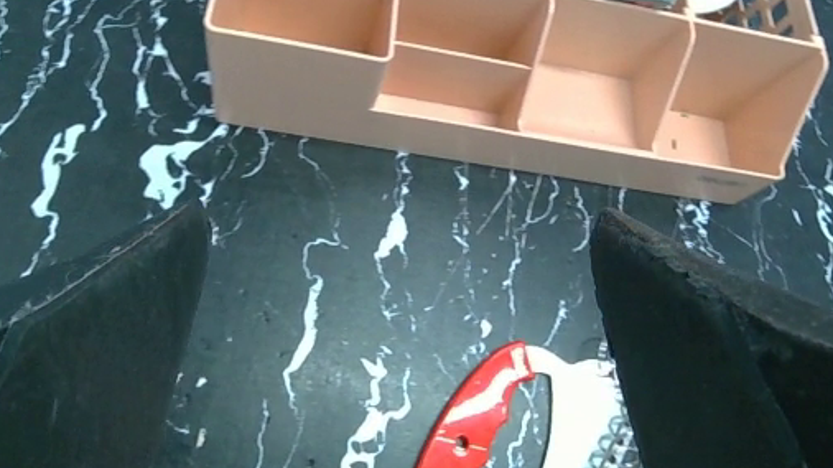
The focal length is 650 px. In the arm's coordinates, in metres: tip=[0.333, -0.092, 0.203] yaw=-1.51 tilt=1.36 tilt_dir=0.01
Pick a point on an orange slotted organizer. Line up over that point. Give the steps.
Orange slotted organizer: at (601, 74)
Where the gripper would land: (313, 358)
Offset right in the image ≈ 0.157 m
Offset up in the image ≈ 0.166 m
Image right, in the arm's axes = (cos(yaw), sin(yaw)) = (cos(-1.51), sin(-1.51)) = (0.061, -0.998)
Image up, in the arm's axes = (-sin(yaw), cos(yaw)) = (0.998, 0.061)
Move = offset right × image right + offset up × image up = 0.157 × (0.061, -0.998) + 0.166 × (0.998, 0.061) = (0.175, -0.147) m
Goal = tip + move = (0.333, -0.092) + (0.175, -0.147) = (0.508, -0.239) m
Length of the move = √(0.175² + (-0.147)²) = 0.229 m
Lined up before the move (within 0.02 m)? 0.229 ≥ 0.02, so no
